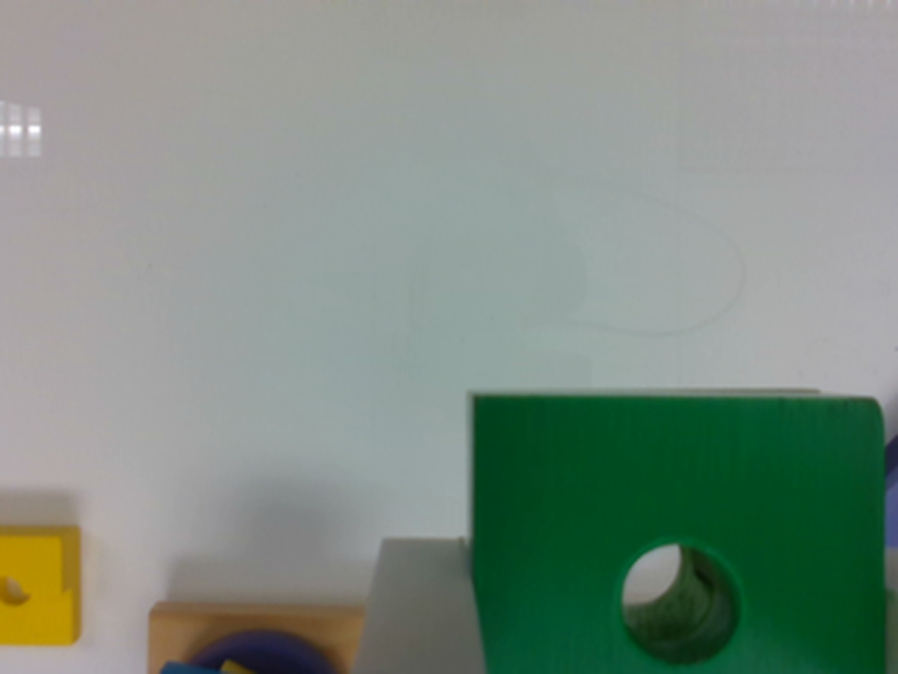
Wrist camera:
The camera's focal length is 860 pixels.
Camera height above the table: 0.381 metres
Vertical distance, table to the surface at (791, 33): 0.000 metres
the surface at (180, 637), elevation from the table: 0.021 metres
